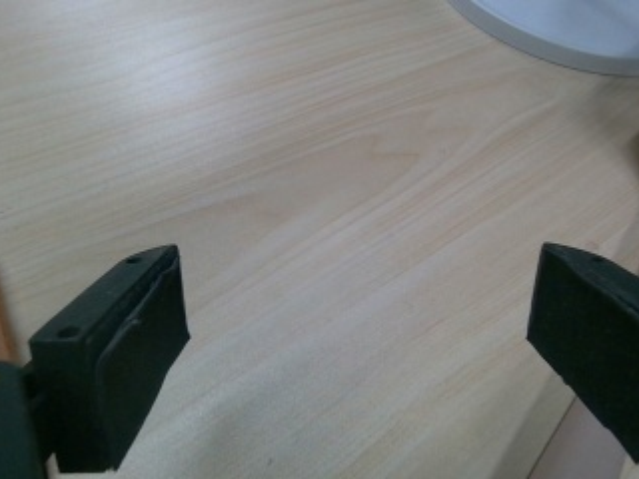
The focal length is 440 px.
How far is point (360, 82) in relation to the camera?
0.25 meters

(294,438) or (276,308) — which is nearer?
(294,438)

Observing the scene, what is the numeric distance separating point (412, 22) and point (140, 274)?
28.1 cm

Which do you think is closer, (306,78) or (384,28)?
(306,78)

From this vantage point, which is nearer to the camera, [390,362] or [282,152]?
[390,362]

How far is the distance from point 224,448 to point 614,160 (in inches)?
9.75

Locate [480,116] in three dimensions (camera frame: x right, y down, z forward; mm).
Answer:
(92, -70, 249)

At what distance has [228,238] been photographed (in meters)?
0.18

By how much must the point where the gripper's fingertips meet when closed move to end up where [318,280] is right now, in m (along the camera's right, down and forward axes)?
(-0.009, 0.009, 0.065)

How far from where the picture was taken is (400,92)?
252mm

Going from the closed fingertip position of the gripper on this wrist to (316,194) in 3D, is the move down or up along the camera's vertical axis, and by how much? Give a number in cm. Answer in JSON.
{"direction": "up", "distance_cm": 2.8}

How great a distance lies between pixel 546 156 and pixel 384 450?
0.591 ft

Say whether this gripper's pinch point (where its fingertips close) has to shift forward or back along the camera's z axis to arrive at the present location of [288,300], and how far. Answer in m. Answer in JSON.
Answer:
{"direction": "forward", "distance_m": 0.058}

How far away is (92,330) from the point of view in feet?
0.21

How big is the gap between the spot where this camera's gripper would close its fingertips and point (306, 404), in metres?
0.06

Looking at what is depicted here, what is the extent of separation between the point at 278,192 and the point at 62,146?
0.338ft

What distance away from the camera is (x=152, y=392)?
0.08 m

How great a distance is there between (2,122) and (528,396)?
25.9cm

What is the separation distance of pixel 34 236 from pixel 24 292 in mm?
25

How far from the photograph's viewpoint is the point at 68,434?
65 millimetres

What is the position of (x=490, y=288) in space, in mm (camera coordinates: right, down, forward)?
(73, 21, 186)

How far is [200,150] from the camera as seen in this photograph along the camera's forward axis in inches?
8.22

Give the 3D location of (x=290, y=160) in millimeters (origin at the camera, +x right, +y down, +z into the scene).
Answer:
(-14, -39, 213)

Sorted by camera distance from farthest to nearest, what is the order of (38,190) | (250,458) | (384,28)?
(384,28), (38,190), (250,458)

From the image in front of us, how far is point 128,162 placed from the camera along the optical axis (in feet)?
0.66

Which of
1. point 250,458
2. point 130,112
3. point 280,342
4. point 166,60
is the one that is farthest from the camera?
point 166,60

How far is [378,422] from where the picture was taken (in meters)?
0.15
